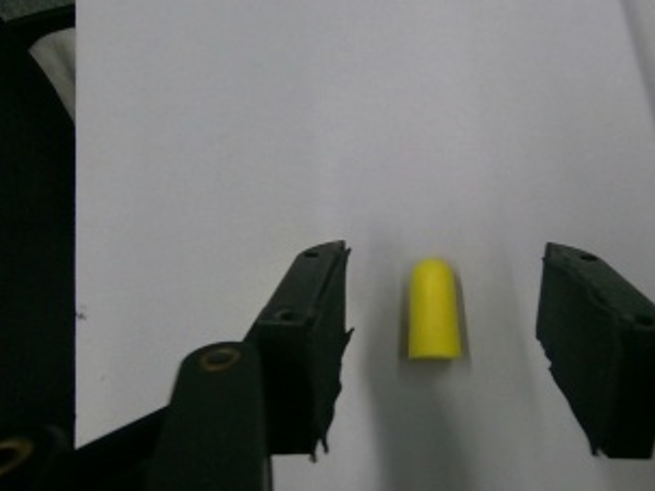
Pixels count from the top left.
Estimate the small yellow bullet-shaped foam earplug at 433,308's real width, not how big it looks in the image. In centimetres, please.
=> approximately 1.1 cm
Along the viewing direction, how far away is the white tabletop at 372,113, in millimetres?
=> approximately 135 mm
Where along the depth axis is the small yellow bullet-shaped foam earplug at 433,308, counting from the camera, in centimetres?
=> approximately 11.4 cm
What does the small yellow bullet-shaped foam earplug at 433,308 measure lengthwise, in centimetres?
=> approximately 2.4 cm
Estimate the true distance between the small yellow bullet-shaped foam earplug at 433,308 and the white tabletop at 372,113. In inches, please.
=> approximately 2.3 in
